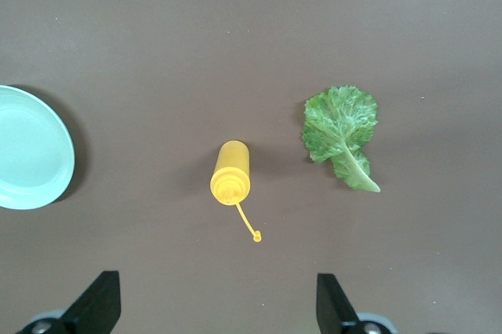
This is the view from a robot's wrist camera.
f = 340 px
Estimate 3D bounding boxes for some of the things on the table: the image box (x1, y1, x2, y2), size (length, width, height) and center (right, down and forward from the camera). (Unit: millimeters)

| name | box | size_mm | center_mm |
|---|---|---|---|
| yellow squeeze bottle | [210, 140, 261, 242] | [87, 45, 151] | [-19, 18, 462] |
| green lettuce leaf | [302, 86, 380, 192] | [148, 108, 39] | [133, -42, 501] |

